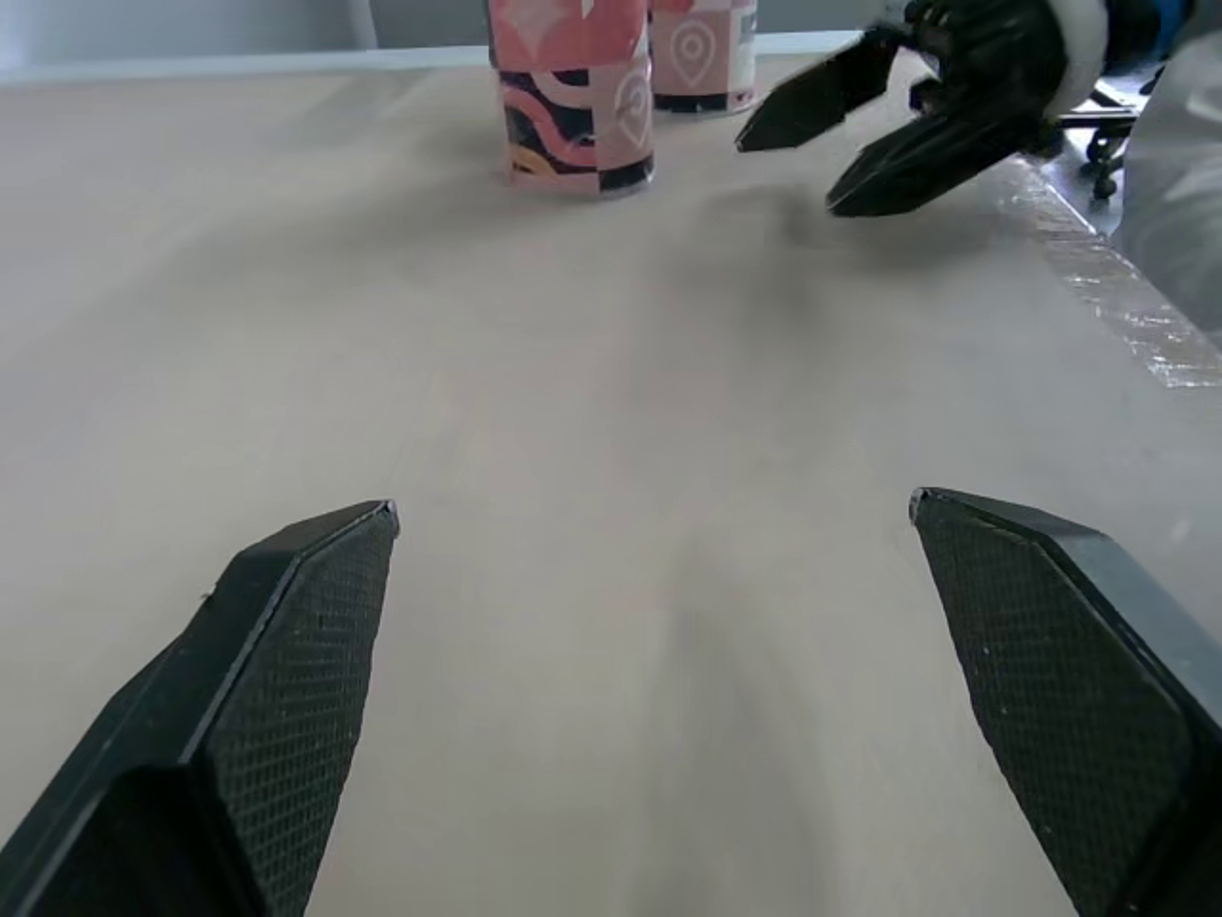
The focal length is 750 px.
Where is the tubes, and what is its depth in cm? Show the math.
Pixel: (575, 98)
Edge pixels: (501, 99), (652, 93)
Size in the image = √((652 - 501)² + (99 - 93)²) = 151 px
Actual size ≈ 6.5 cm
Depth = focal length × actual size / size in the image = 750 × 6.5 / 151 = 32.3 cm
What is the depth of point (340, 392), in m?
0.224
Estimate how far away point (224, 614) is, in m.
0.067
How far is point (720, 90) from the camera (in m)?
0.436
